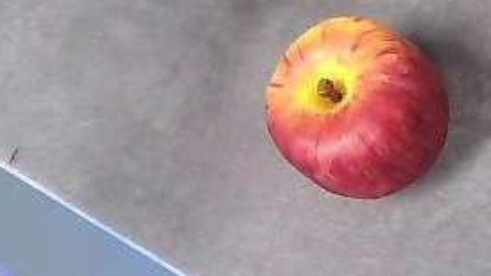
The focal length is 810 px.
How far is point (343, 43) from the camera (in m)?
0.310
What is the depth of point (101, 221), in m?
0.412
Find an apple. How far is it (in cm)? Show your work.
Pixel: (353, 97)
Endpoints: (293, 43), (422, 172)
Apparent span = √((422 - 293)² + (172 - 43)²) = 182 px
Real span ≈ 7.2 cm
Depth = focal length × real span / apparent span = 810 × 7.2 / 182 = 32.0 cm
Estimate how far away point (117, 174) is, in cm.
41.7
